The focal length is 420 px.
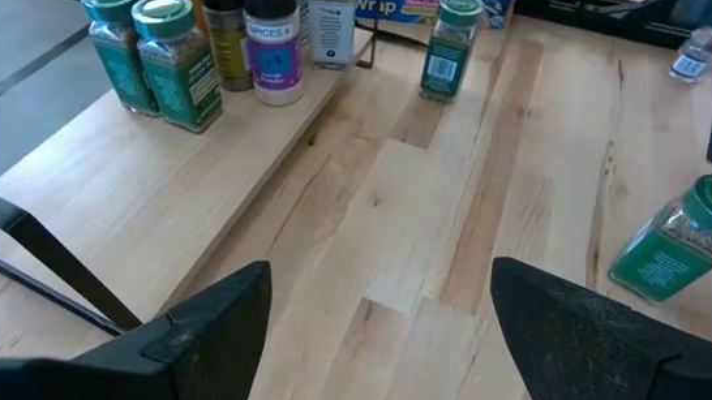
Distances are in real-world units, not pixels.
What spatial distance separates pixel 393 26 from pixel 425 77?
0.156m

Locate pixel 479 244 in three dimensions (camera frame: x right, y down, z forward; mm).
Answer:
(108, 39, 377)

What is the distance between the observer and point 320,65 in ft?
1.457

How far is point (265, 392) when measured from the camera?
0.951 ft

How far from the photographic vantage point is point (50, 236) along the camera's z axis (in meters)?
0.170

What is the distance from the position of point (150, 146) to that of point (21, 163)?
0.107 metres

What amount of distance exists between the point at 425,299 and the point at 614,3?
53.4 cm

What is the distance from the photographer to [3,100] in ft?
5.449

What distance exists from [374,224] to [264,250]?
10.1 centimetres

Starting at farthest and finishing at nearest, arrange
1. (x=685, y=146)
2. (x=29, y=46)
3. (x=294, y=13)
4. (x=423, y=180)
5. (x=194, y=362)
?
(x=29, y=46)
(x=685, y=146)
(x=423, y=180)
(x=294, y=13)
(x=194, y=362)

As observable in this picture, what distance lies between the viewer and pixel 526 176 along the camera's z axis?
430mm

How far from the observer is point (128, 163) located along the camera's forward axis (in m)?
0.353

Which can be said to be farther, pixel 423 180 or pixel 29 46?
pixel 29 46

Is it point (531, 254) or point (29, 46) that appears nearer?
point (531, 254)

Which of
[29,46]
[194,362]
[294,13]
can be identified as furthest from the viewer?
[29,46]

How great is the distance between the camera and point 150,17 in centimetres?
30.3

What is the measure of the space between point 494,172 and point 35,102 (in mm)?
1953

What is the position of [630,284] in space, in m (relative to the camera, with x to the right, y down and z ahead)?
(0.223, 0.069, 0.349)

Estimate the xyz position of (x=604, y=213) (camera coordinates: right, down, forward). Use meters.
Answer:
(0.235, 0.012, 0.407)

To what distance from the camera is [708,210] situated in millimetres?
277

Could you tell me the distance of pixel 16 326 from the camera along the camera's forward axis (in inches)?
12.04

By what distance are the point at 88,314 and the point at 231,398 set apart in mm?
285

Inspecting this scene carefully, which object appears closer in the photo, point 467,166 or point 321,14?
point 321,14
